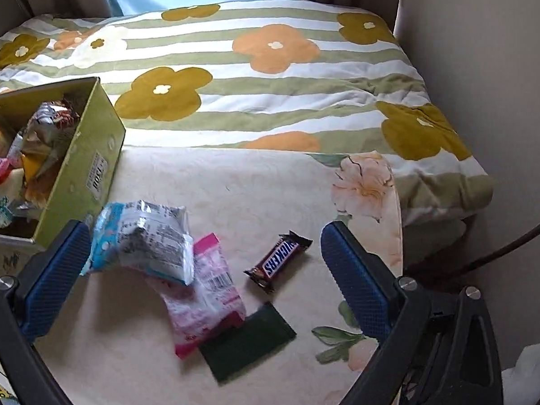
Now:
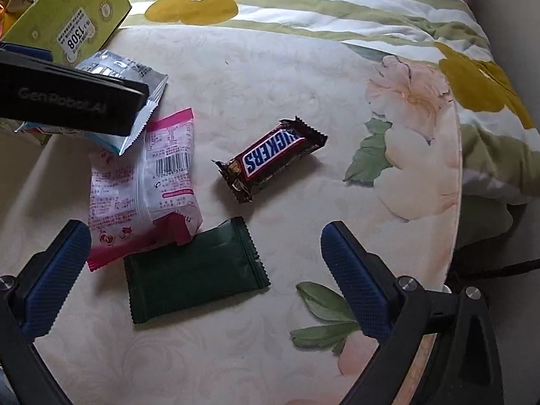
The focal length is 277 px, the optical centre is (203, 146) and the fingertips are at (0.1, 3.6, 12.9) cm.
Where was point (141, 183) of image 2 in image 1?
[204, 298]
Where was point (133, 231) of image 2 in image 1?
[209, 329]
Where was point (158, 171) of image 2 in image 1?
[214, 288]
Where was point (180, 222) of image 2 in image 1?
[235, 315]
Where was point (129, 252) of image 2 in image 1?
[204, 340]
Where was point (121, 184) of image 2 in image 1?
[190, 301]
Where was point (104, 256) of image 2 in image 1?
[188, 348]
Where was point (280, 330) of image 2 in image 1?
[309, 357]
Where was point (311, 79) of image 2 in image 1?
[293, 194]
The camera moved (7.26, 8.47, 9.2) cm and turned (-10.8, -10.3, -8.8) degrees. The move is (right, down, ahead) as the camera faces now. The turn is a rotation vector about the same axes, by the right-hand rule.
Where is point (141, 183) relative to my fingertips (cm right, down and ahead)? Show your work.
Same point in image 1: (204, 298)
Lens distortion: large, but it mostly cancels out here
With the camera's turn undone = (204, 298) rotated by (10.8, 10.3, 8.8) degrees = (234, 239)
Parallax in x = 234 - 141 = 93 px
Pixels from centre = 234 - 203 = 31 px
Depth = (focal length · move right - pixels from centre · move ahead) / parallax = (277 · 7.26 - 31 · 9.2) / 93 = (2011.02 - 285.2) / 93 = 1725.82 / 93 = 18.6 cm
Right of the camera ≈ -4.3 cm
Down from the camera ≈ 2.6 cm
Offset = (right, down, depth) - fingertips = (-4.3, 2.6, 18.6) - (0.1, 3.6, 12.9) = (-4.4, -1.0, 5.7) cm
Is that point where the fingertips would close? no
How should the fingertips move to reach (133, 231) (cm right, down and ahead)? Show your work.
Same point in image 1: (209, 329)
Lens distortion: large, but it mostly cancels out here
With the camera's turn undone = (209, 329) rotated by (10.8, 10.3, 8.8) degrees = (234, 266)
Parallax in x = 234 - 133 = 101 px
Pixels from centre = 234 - 203 = 31 px
Depth = (focal length · move right - pixels from centre · move ahead) / parallax = (277 · 7.26 - 31 · 9.2) / 101 = (2011.02 - 285.2) / 101 = 1725.82 / 101 = 17.1 cm
Right of the camera ≈ -4.6 cm
Down from the camera ≈ 5.6 cm
Offset = (right, down, depth) - fingertips = (-4.6, 5.6, 17.1) - (0.1, 3.6, 12.9) = (-4.7, 2.0, 4.2) cm
Is that point where the fingertips would close? no
